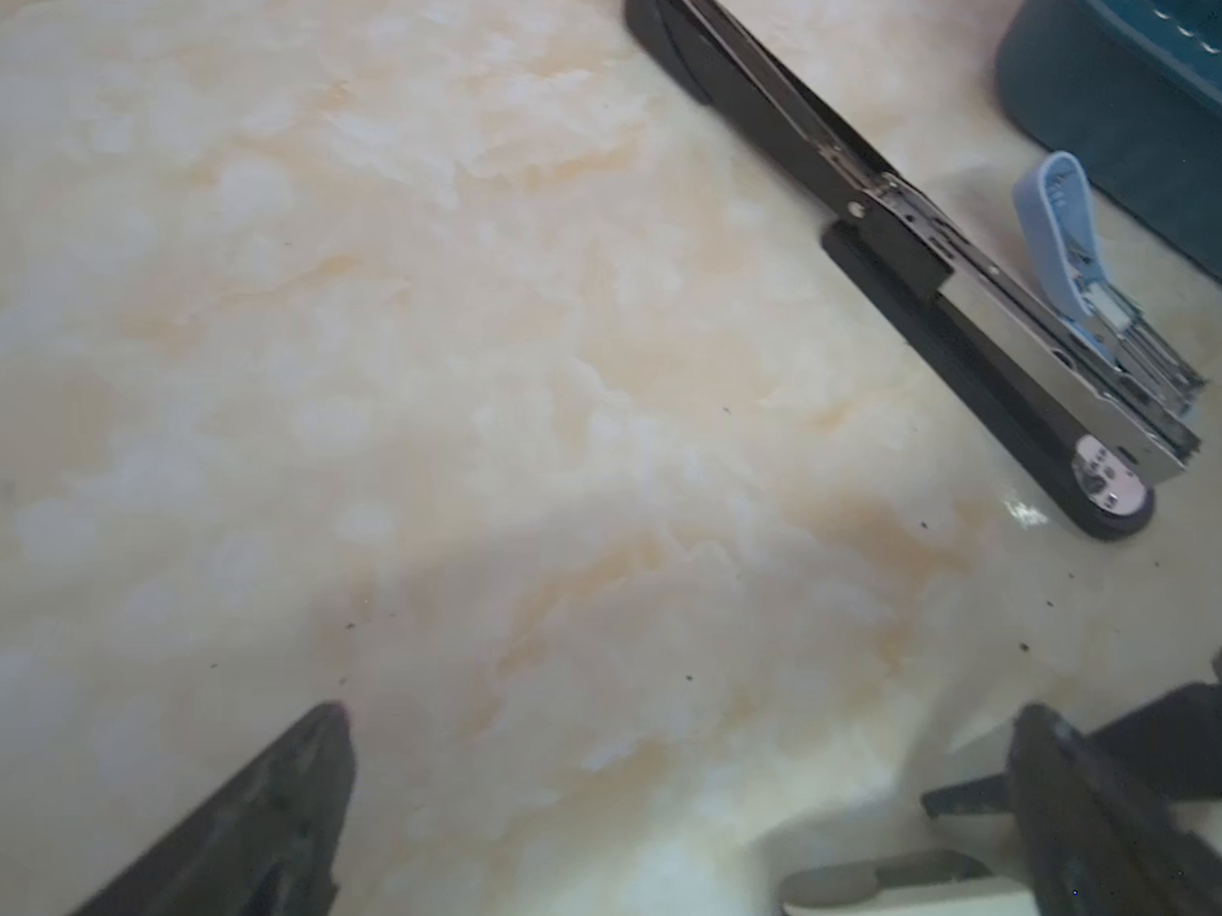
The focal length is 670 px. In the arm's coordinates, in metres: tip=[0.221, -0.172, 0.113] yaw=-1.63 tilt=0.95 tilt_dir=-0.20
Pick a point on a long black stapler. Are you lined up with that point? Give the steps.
Long black stapler: at (891, 221)
Going straight down, the gripper lands at: (595, 736)
Gap right in the picture ≈ 0.100 m
Gap up in the picture ≈ 0.157 m
Picture right, in the arm's axes = (cos(yaw), sin(yaw)) = (cos(-1.63), sin(-1.63)) = (-0.059, -0.998)
Picture up, in the arm's axes = (-sin(yaw), cos(yaw)) = (0.998, -0.059)
Move = gap right * picture right + gap up * picture up = 0.100 * (-0.059, -0.998) + 0.157 * (0.998, -0.059) = (0.151, -0.109) m
New position = tip + move = (0.221, -0.172) + (0.151, -0.109) = (0.372, -0.281) m
Length of the move = sqrt(0.151^2 + (-0.109)^2) = 0.186 m
Lined up (within 0.02 m)? 0.186 >= 0.02, so no
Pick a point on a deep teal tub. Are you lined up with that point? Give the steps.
Deep teal tub: at (1193, 201)
Going straight down, the gripper lands at: (595, 736)
Gap right in the picture ≈ 0.240 m
Gap up in the picture ≈ 0.182 m
Picture right, in the arm's axes = (cos(yaw), sin(yaw)) = (cos(-1.63), sin(-1.63)) = (-0.059, -0.998)
Picture up, in the arm's axes = (-sin(yaw), cos(yaw)) = (0.998, -0.059)
Move = gap right * picture right + gap up * picture up = 0.240 * (-0.059, -0.998) + 0.182 * (0.998, -0.059) = (0.167, -0.250) m
New position = tip + move = (0.221, -0.172) + (0.167, -0.250) = (0.388, -0.422) m
Length of the move = sqrt(0.167^2 + (-0.250)^2) = 0.301 m
Lined up (within 0.02 m)? 0.301 >= 0.02, so no
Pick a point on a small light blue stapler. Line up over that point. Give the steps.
Small light blue stapler: at (1066, 231)
Going straight down, the gripper lands at: (595, 736)
Gap right in the picture ≈ 0.178 m
Gap up in the picture ≈ 0.166 m
Picture right, in the arm's axes = (cos(yaw), sin(yaw)) = (cos(-1.63), sin(-1.63)) = (-0.059, -0.998)
Picture up, in the arm's axes = (-sin(yaw), cos(yaw)) = (0.998, -0.059)
Move = gap right * picture right + gap up * picture up = 0.178 * (-0.059, -0.998) + 0.166 * (0.998, -0.059) = (0.155, -0.187) m
New position = tip + move = (0.221, -0.172) + (0.155, -0.187) = (0.376, -0.359) m
Length of the move = sqrt(0.155^2 + (-0.187)^2) = 0.243 m
Already lined up (within 0.02 m)? 0.243 >= 0.02, so no
